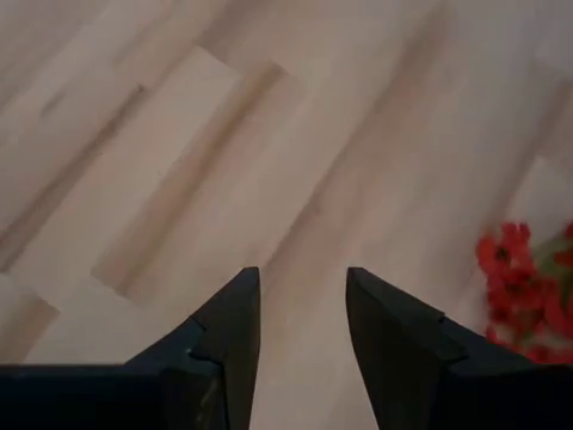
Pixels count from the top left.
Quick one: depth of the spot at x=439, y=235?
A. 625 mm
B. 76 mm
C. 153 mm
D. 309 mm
D

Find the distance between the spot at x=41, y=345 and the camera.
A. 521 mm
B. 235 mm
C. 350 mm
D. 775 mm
B

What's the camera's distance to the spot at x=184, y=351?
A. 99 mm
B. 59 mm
B

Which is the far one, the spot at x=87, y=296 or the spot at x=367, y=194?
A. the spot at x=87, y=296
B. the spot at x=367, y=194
B

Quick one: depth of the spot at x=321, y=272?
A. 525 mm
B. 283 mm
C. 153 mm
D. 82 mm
B

